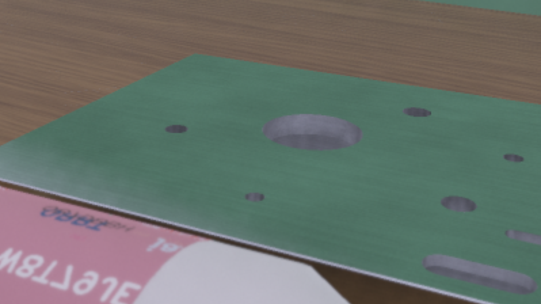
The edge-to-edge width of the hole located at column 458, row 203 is 1.1 centimetres.
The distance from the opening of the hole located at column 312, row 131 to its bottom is 0.9 centimetres.
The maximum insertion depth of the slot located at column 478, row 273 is 0.4 centimetres.
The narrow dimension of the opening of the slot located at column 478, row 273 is 1.1 centimetres.
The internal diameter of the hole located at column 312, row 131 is 3.9 centimetres.
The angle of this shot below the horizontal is 22°.
